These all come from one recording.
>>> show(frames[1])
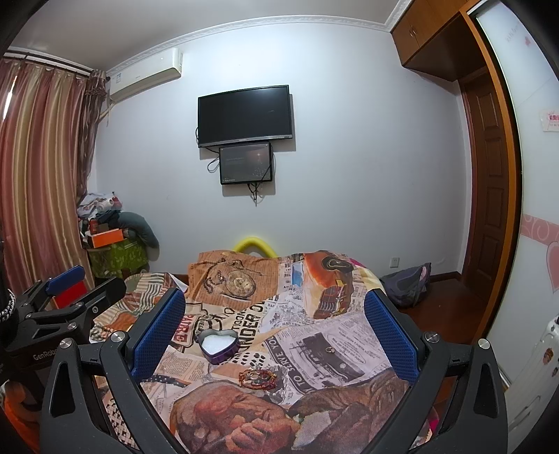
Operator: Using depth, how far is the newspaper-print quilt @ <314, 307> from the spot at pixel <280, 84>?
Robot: 1624 mm
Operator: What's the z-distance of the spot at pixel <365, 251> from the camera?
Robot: 1680 mm
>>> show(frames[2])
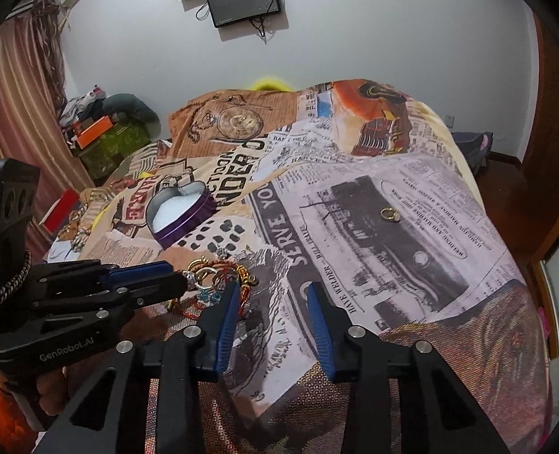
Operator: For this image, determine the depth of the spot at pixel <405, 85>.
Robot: 1056 mm
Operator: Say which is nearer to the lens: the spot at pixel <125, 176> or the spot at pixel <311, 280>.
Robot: The spot at pixel <311, 280>
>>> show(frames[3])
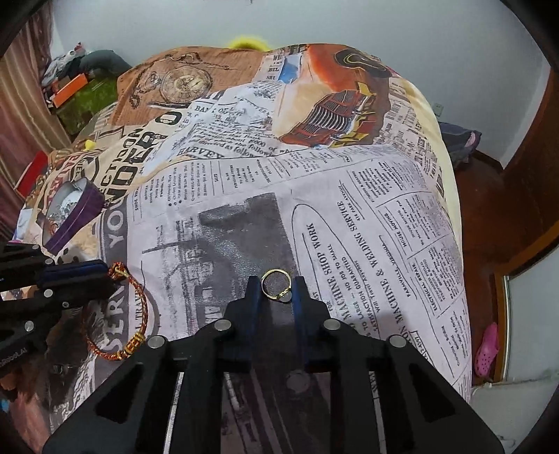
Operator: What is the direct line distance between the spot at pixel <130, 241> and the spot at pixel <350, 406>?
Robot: 152 mm
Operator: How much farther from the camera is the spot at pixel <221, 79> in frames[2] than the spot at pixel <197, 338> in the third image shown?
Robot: 1158 mm
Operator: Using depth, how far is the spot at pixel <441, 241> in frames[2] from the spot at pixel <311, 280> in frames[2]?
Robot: 130 mm
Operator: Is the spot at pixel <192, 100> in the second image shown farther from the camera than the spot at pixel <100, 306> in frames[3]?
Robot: Yes
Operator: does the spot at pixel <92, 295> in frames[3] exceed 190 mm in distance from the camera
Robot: No
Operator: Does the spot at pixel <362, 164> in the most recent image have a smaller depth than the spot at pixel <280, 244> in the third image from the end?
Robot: Yes
